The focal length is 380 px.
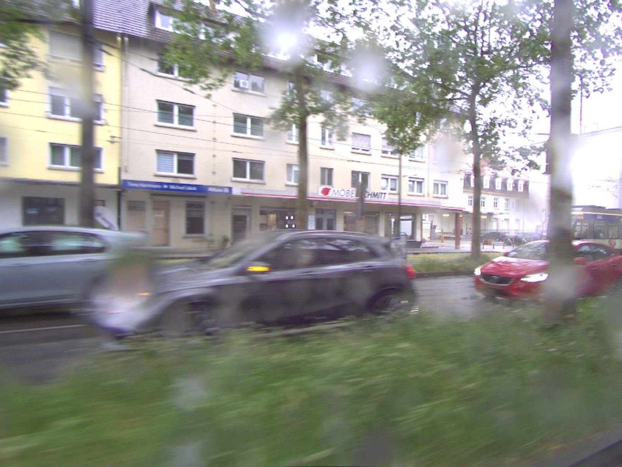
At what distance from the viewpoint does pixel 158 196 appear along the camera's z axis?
2260cm

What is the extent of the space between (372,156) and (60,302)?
25633 mm

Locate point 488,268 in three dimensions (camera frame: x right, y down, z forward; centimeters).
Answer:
(392, 74, 823)

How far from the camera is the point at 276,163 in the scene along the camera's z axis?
1027 inches

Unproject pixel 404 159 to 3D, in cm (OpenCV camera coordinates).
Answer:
(768, -582, 3105)

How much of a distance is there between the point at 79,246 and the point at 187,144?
17956 mm

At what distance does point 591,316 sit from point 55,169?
925 inches

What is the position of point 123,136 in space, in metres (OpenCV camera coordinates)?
(-10.38, -5.16, 21.90)

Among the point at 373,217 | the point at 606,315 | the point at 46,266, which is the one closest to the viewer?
the point at 606,315

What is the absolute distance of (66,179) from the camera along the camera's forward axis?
2078 centimetres

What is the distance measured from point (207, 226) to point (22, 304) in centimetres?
1792

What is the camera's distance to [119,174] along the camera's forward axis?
21.9m

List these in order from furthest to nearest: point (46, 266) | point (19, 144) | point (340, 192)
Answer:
point (340, 192), point (19, 144), point (46, 266)

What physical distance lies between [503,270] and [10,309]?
9.02 m

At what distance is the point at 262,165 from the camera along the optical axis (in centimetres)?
2569

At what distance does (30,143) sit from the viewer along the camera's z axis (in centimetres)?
2010

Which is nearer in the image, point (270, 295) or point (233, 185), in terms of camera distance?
point (270, 295)

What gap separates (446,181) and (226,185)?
780 inches

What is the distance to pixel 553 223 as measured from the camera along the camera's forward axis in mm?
4592

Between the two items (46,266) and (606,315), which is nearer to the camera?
(606,315)

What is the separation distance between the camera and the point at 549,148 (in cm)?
457

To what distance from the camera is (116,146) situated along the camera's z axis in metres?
21.8

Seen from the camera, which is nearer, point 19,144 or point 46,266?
point 46,266
